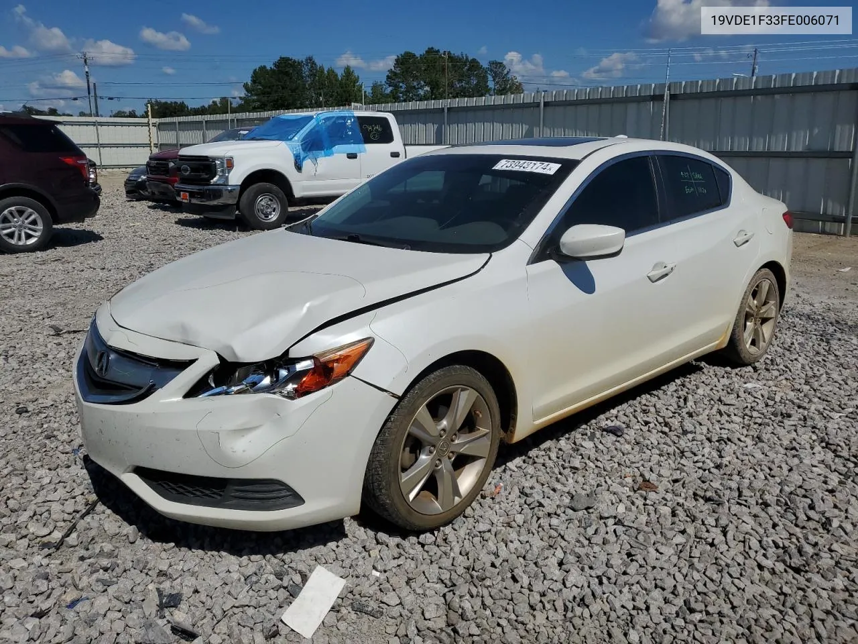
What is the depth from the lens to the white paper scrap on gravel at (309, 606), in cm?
287.7
